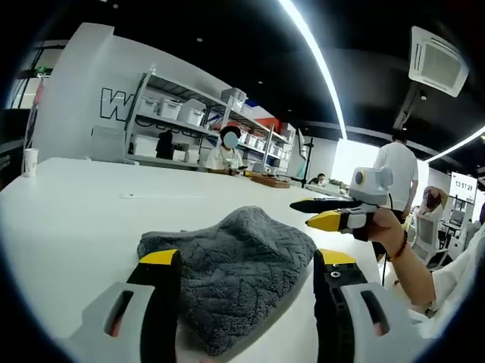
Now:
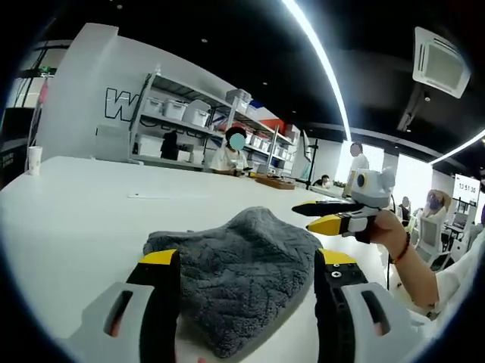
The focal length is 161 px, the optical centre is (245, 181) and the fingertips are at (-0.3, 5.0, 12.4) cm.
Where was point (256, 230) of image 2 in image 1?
[247, 229]
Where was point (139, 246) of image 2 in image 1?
[133, 247]
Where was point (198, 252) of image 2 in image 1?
[189, 252]
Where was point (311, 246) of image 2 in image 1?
[304, 245]
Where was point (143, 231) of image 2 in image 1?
[136, 232]
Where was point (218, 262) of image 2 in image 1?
[209, 262]
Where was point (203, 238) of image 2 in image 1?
[195, 238]
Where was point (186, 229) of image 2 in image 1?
[180, 229]
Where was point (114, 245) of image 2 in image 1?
[109, 246]
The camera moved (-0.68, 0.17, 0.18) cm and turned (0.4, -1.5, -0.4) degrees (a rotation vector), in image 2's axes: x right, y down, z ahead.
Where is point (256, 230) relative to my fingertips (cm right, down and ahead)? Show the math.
Same point in image 1: (247, 229)
Lens distortion: small
Corrected for the turn = (247, 229) rotated by (-0.4, 1.5, 0.4) degrees = (251, 230)
Parallax in x = 251 - 256 = -5 px, too small to triangulate
Estimated depth ≈ 21.5 cm
Right of the camera ≈ 1.6 cm
Down from the camera ≈ 6.7 cm
From the fingertips = (right, down, depth) - fingertips = (1.6, 6.7, 21.5) - (-0.3, 5.0, 12.4) = (1.9, 1.7, 9.1) cm
Would closing now pinch that exact spot? no
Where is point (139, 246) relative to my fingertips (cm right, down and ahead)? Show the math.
Same point in image 1: (133, 247)
Lens distortion: too large to triangulate
Estimated depth ≈ 18.3 cm
Right of the camera ≈ -15.5 cm
Down from the camera ≈ 9.6 cm
From the fingertips = (right, down, depth) - fingertips = (-15.5, 9.6, 18.3) - (-0.3, 5.0, 12.4) = (-15.2, 4.6, 5.9) cm
Would closing now pinch that exact spot? no
